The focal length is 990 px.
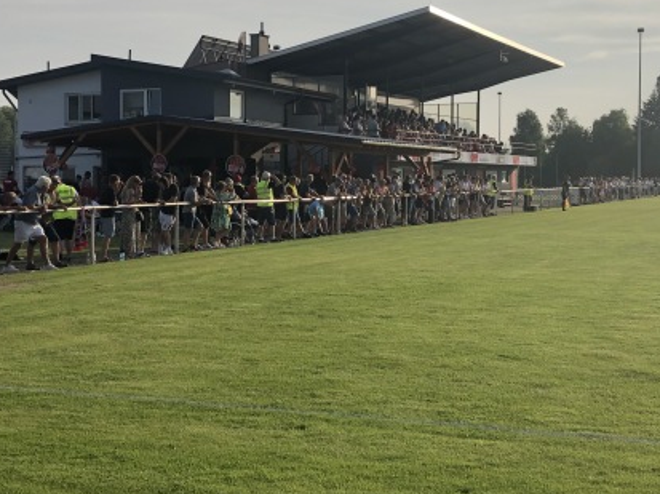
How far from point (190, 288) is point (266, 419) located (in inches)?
310

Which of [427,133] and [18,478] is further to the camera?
[427,133]

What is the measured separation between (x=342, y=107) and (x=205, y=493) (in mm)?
41871

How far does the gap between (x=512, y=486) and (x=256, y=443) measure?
162cm

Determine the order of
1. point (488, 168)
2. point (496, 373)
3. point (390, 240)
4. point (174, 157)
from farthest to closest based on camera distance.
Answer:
1. point (488, 168)
2. point (174, 157)
3. point (390, 240)
4. point (496, 373)

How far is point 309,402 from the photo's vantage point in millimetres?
7078

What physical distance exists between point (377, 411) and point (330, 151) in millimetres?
26667

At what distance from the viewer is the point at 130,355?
352 inches

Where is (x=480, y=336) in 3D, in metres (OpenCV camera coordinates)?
(1.50, 0.89, 9.92)

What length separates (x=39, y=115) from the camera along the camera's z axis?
41.7 meters

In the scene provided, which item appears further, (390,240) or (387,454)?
(390,240)

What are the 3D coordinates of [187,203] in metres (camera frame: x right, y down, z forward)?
(-3.10, -0.94, 21.61)

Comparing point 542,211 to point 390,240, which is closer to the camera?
point 390,240

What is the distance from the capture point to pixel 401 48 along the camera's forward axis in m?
46.6

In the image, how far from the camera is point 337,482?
528 centimetres

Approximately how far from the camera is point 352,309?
39.3 feet

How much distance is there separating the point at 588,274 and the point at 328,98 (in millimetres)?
29280

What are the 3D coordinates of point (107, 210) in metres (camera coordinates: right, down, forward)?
(-4.40, -0.73, 19.61)

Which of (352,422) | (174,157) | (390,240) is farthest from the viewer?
(174,157)

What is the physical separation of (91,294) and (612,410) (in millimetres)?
8502

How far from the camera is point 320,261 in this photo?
1892cm

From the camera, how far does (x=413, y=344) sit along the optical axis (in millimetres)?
9476

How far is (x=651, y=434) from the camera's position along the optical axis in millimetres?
6236
